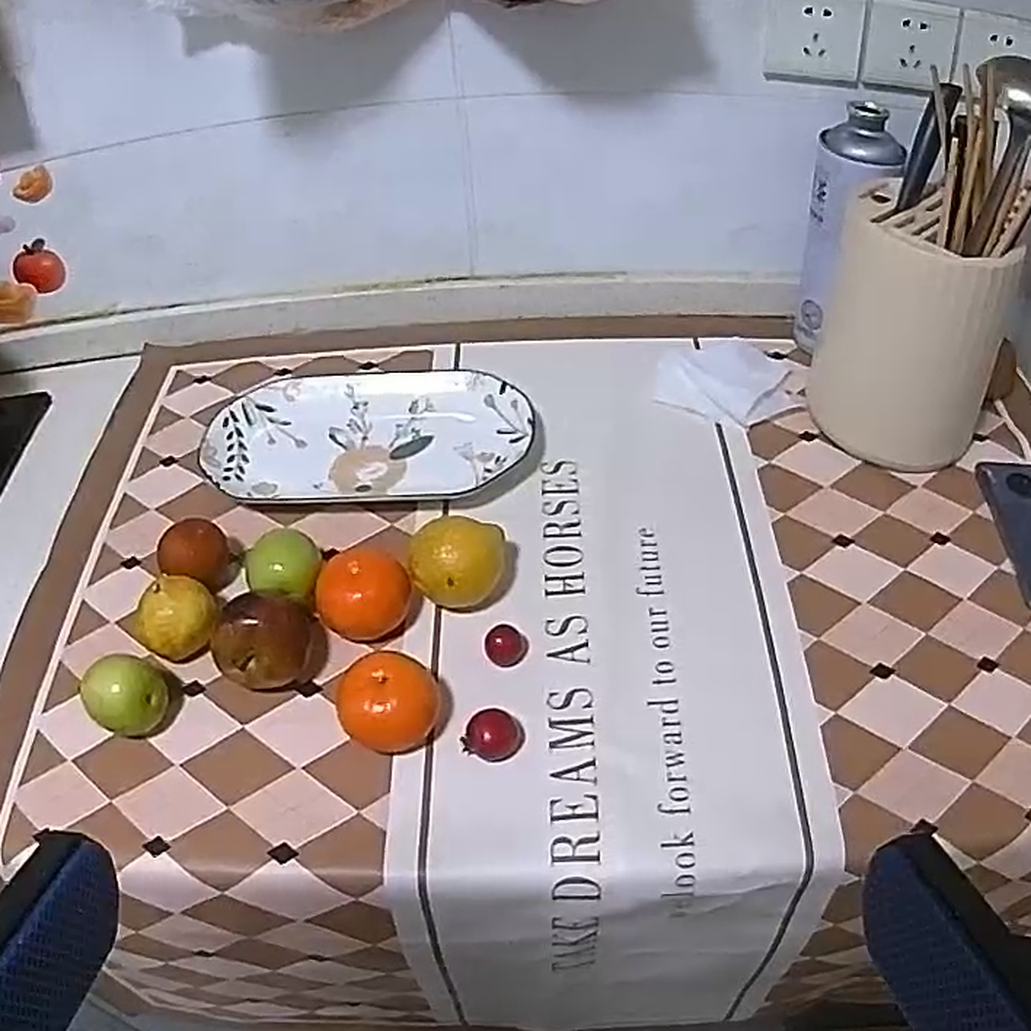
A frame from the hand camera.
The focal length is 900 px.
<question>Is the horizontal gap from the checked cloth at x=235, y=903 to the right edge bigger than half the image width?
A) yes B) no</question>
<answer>A) yes</answer>
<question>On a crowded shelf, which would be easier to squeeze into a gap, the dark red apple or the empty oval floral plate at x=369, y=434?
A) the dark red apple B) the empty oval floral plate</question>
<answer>A) the dark red apple</answer>
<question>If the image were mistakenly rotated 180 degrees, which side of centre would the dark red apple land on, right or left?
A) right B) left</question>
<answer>A) right</answer>
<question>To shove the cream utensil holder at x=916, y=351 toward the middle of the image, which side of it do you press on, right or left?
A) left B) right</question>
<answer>B) right</answer>
